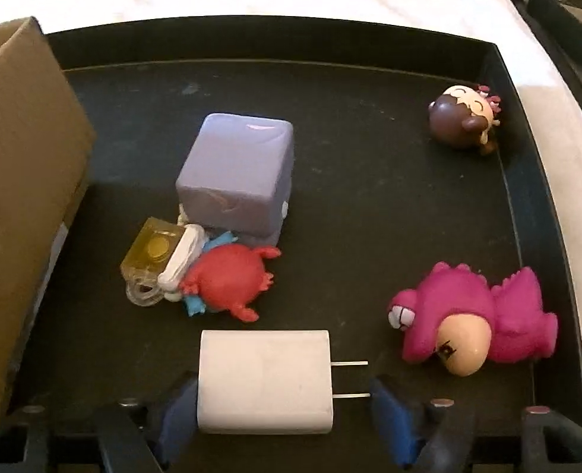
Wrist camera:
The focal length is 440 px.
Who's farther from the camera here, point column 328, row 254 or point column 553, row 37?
point column 553, row 37
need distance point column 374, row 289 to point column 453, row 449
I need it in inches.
4.6
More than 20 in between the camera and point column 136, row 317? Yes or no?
No
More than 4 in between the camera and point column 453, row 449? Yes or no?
No
